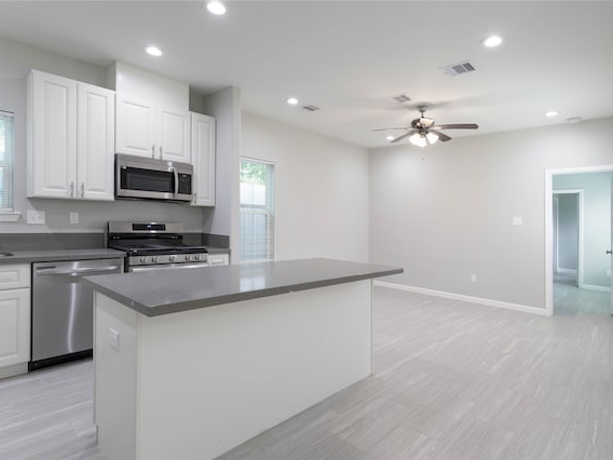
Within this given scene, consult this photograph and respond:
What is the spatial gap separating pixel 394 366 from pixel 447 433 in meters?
0.95

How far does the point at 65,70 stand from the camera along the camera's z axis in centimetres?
336

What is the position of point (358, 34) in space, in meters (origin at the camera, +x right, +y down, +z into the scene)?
(0.42, -1.58, 2.80)

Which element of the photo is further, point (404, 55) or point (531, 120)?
point (531, 120)

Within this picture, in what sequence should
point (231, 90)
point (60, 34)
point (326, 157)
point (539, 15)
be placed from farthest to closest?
point (326, 157), point (231, 90), point (60, 34), point (539, 15)

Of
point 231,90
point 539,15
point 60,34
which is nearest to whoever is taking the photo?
point 539,15

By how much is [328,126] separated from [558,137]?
3320 mm

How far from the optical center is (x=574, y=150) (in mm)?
4758

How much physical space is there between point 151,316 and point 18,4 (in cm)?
270

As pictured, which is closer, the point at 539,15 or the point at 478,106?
the point at 539,15

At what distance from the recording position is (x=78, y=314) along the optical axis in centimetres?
308

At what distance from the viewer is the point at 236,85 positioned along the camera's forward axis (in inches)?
156

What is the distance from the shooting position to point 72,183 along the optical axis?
10.5 feet

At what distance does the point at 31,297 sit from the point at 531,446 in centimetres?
367

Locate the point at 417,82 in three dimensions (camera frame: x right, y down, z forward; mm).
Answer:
(1183, -1572, 3690)

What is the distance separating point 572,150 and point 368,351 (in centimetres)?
430

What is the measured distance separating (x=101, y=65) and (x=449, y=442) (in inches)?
171

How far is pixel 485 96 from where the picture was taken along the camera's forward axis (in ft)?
13.1

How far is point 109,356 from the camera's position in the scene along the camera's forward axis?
1787 mm

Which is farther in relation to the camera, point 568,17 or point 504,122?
point 504,122

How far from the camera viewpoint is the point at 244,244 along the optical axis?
5039 mm

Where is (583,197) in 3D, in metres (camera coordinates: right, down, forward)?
(5.57, -0.66, 6.86)

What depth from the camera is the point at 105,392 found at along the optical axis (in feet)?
6.11
